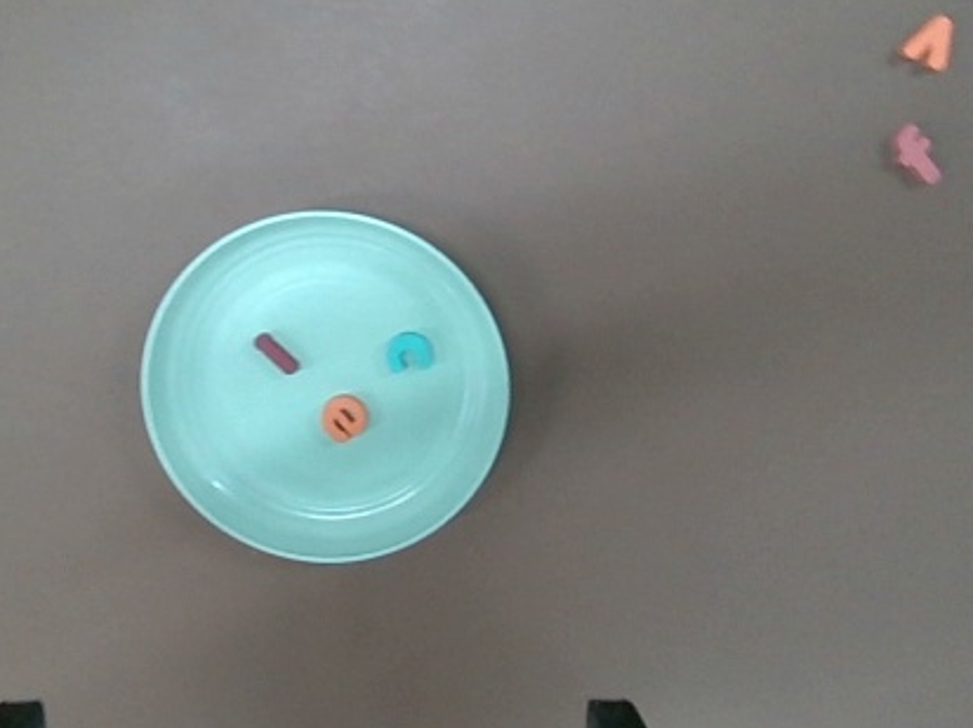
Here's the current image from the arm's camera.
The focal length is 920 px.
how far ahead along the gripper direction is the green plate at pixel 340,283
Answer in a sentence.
Moving straight along its axis, the tool tip reaches the level of the green plate at pixel 340,283 after 34.0 cm.
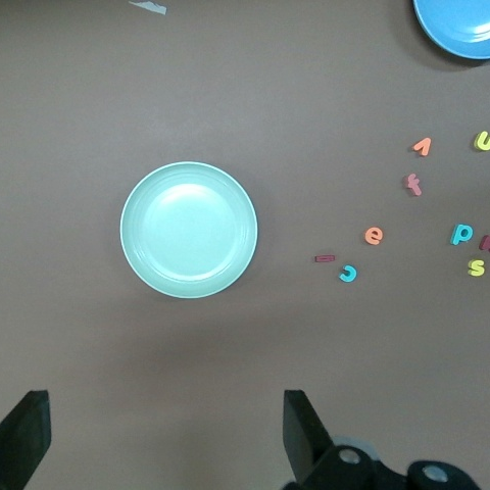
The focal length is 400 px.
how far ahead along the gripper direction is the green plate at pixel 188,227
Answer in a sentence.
Moving straight along its axis, the tool tip reaches the level of the green plate at pixel 188,227 after 42.9 cm.
